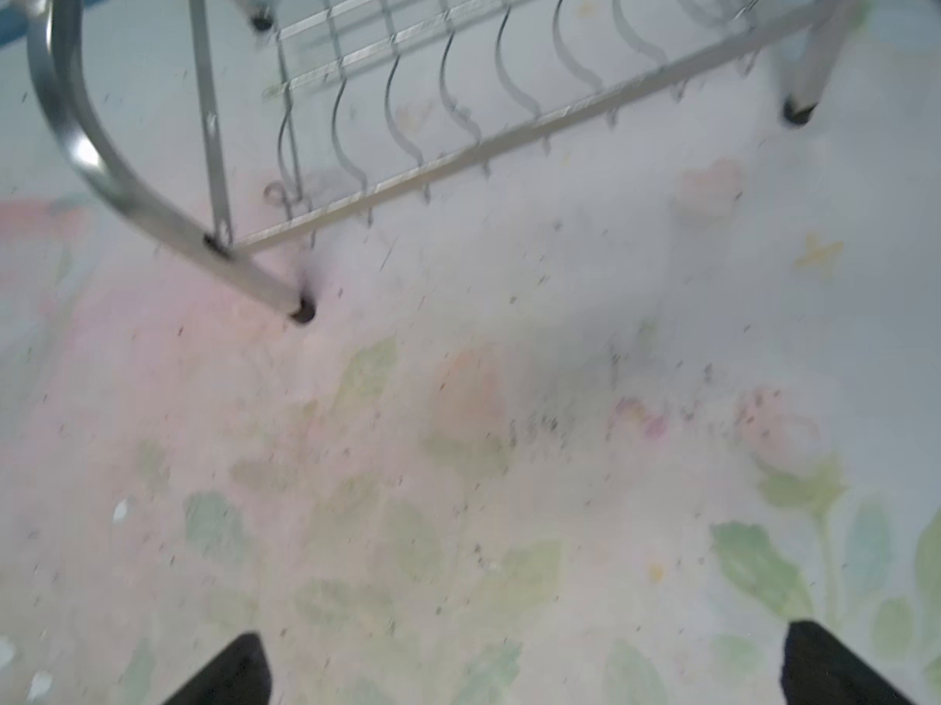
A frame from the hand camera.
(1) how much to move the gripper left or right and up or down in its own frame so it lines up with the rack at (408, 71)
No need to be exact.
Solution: 8 centimetres to the left; 9 centimetres up.
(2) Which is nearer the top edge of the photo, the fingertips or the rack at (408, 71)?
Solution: The rack at (408, 71).
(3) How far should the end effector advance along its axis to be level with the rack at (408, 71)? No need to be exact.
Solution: Approximately 34 centimetres.
